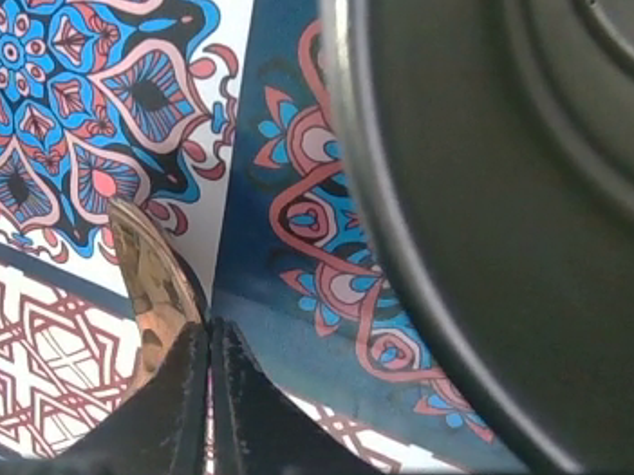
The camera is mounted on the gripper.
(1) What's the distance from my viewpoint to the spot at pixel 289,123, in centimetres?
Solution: 13.5cm
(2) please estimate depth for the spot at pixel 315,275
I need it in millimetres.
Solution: 150mm
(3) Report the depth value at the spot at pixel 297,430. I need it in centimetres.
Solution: 8.8cm
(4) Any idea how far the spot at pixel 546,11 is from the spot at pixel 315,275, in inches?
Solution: 2.7in
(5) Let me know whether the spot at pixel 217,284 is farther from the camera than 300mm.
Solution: No
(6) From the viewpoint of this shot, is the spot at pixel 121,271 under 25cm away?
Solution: Yes
